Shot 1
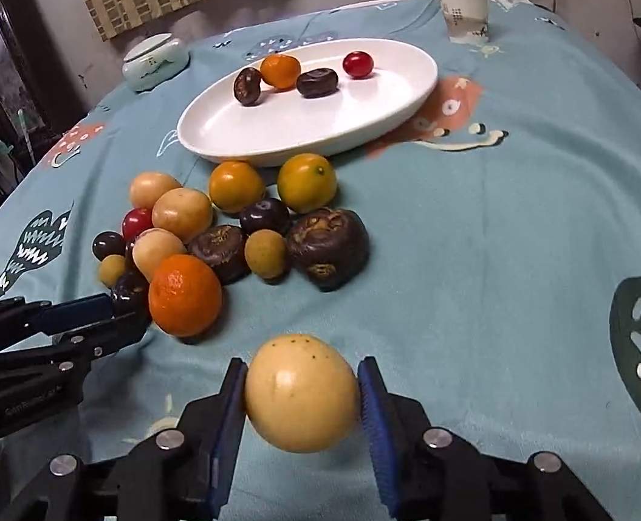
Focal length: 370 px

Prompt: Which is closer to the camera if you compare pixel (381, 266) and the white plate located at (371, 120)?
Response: pixel (381, 266)

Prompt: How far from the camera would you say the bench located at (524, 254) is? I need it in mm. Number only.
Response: 181

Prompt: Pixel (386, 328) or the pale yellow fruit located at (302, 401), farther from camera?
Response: pixel (386, 328)

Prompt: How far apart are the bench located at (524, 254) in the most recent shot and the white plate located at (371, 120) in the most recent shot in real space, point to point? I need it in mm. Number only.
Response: 135

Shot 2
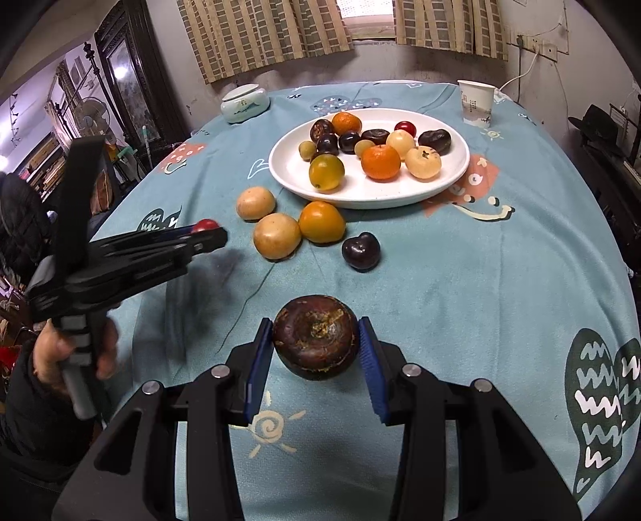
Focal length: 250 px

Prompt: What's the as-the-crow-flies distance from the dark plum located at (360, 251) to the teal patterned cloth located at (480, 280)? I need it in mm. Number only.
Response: 105

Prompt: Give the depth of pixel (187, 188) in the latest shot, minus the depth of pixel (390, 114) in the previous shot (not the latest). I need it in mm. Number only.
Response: 128

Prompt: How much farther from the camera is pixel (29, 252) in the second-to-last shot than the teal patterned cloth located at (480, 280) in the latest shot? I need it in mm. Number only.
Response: 162

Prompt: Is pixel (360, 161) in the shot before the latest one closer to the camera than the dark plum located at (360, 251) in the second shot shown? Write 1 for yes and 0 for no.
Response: 0

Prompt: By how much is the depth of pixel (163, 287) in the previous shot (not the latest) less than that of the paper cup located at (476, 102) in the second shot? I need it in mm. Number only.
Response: 110

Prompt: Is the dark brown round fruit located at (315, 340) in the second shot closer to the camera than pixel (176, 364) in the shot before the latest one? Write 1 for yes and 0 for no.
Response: 1

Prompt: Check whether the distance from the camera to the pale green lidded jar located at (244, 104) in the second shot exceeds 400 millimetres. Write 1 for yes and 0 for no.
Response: 1

